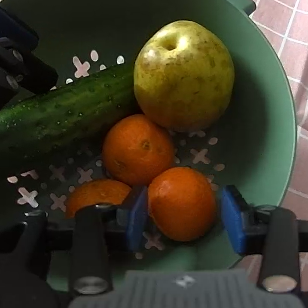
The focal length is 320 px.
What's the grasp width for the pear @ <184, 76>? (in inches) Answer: 2.3 in.
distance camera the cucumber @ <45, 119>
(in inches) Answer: 6.3 in.
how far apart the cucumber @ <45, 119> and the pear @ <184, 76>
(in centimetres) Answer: 7.8 cm.
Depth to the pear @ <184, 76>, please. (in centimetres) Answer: 16.6 cm.
